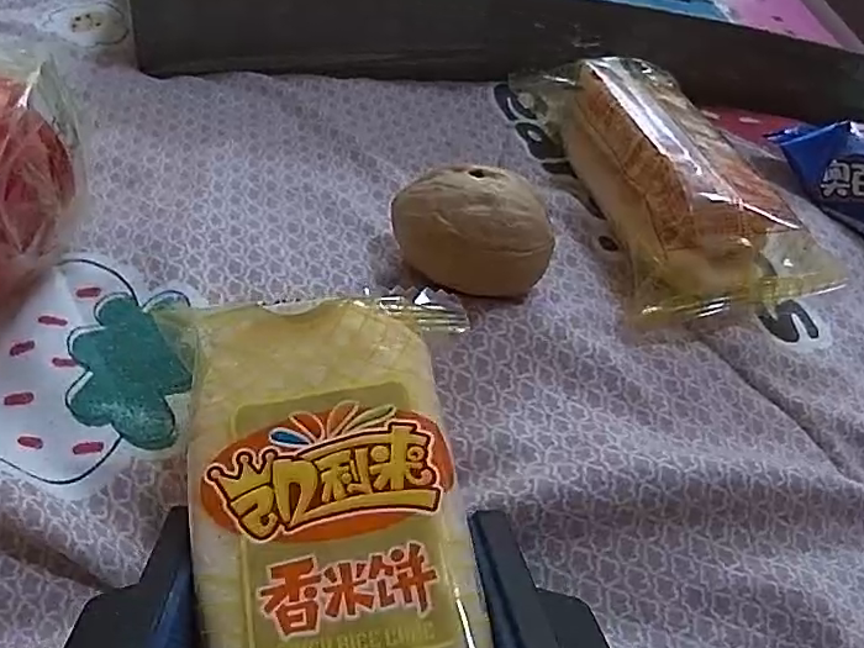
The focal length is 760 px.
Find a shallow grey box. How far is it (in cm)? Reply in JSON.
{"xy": [195, 19], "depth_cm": 21.4}
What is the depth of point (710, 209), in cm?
15.5
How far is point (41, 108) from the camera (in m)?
0.136
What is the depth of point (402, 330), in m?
0.124
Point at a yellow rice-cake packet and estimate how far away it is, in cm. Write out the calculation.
Pixel: (332, 553)
Endpoints: (197, 601), (475, 575)
Span in pixels = sqrt((475 - 197)**2 + (601 - 575)**2) = 279 px
Physical span ~ 3.7 cm
Distance = focal length * physical span / span in pixels = 760 * 3.7 / 279 = 10.1 cm
